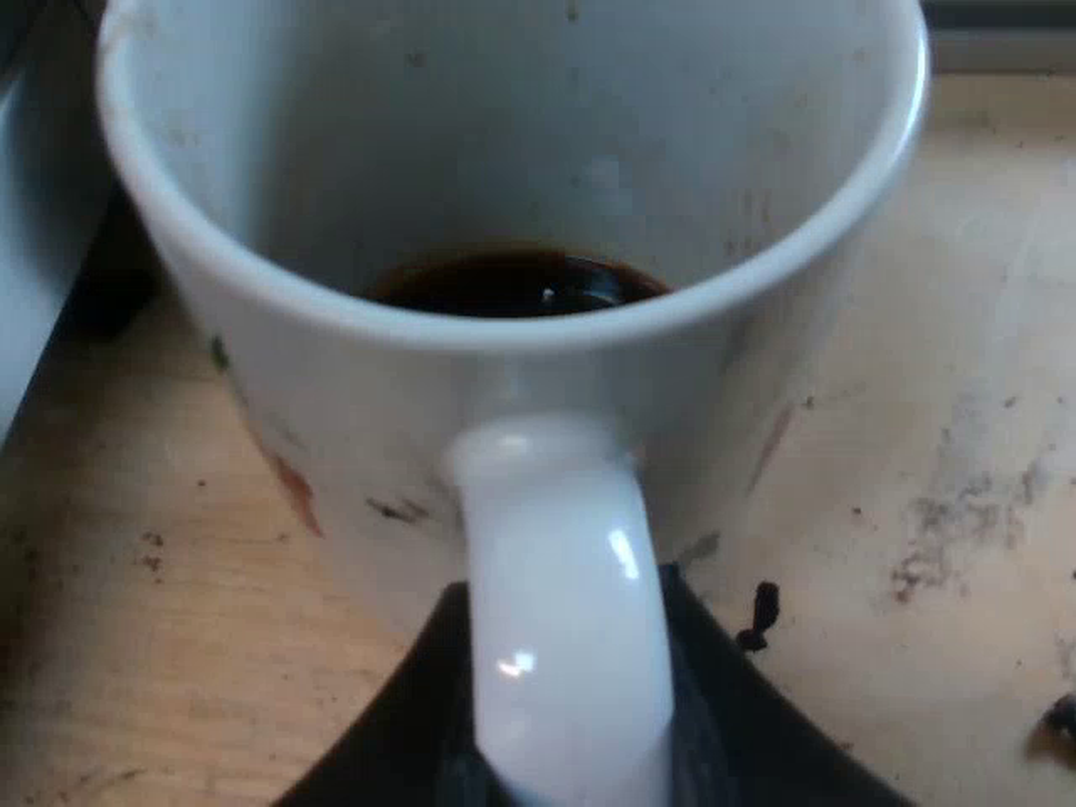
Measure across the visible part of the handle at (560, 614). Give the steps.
Actual size ≈ 1.7 cm
Edges: (469, 623), (662, 605)
Size in the image = √((662 − 469)² + (623 − 605)²) = 194 px
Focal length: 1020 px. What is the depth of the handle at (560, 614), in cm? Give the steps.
Distance from the camera = focal length × actual size ÷ size in the image = 1020 × 1.7 ÷ 194 = 8.9 cm
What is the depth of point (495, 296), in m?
0.18
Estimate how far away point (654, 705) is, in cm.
8.4
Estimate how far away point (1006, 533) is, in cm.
17.8
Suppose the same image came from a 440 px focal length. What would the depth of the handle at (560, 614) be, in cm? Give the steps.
Distance from the camera = focal length × actual size ÷ size in the image = 440 × 1.7 ÷ 194 = 3.9 cm
